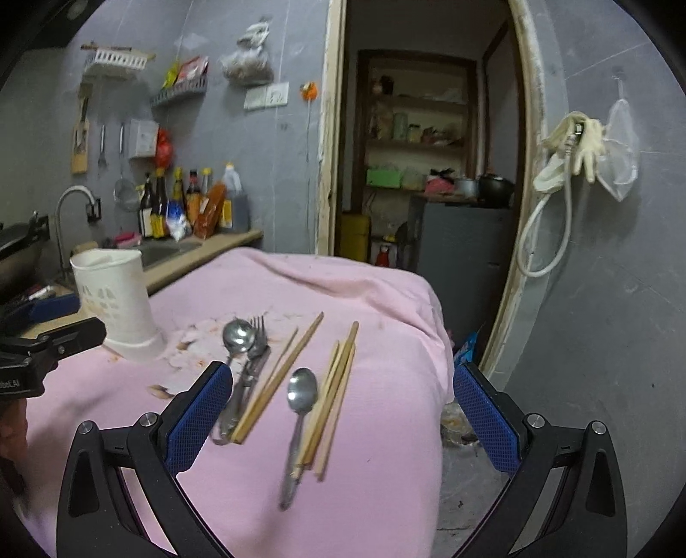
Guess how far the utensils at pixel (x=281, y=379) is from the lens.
26 cm
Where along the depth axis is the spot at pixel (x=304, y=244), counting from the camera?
92 cm
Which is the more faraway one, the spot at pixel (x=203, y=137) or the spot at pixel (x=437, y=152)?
The spot at pixel (x=437, y=152)
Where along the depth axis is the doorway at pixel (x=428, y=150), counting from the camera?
182 cm
